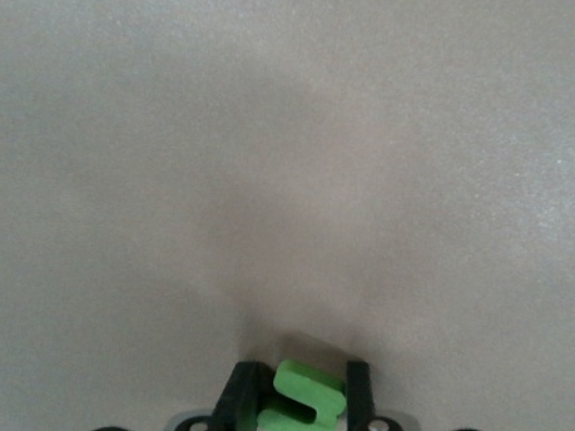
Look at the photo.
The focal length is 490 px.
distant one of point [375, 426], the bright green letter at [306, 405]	The bright green letter at [306, 405].
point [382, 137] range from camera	14.1 centimetres.
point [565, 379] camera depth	14.4 centimetres.
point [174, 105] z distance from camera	14.7 centimetres.
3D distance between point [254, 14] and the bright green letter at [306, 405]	12.0 centimetres.
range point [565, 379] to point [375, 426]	7.2 centimetres.
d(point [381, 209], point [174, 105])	6.8 centimetres.
